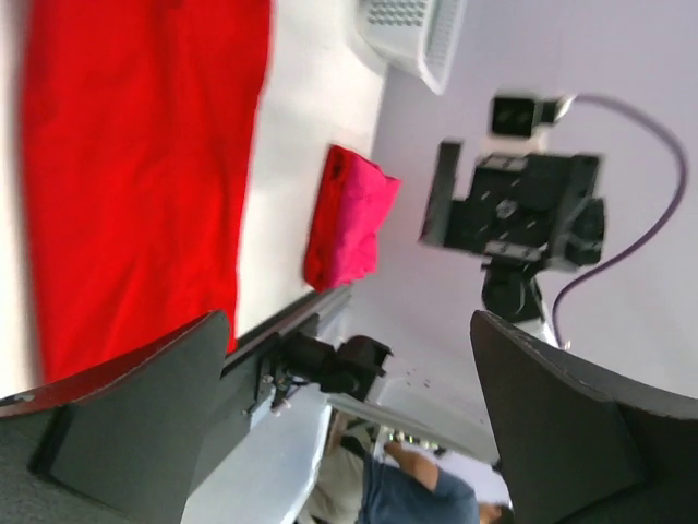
depth to point 438,383: 613mm
depth to the red shirt at 143,175: 288mm
depth to point 266,345: 581mm
depth to point 334,22: 516mm
depth to point 661,167: 715mm
depth to point 151,141: 286mm
distance between point 334,22 and the red shirt at 143,175: 349mm
